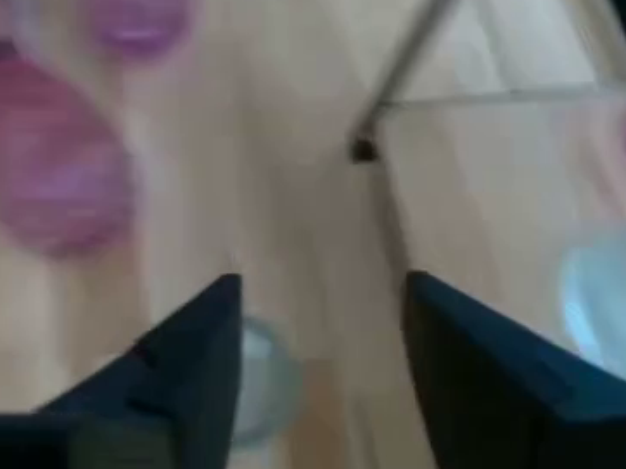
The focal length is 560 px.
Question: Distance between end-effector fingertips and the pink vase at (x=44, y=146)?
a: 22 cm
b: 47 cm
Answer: a

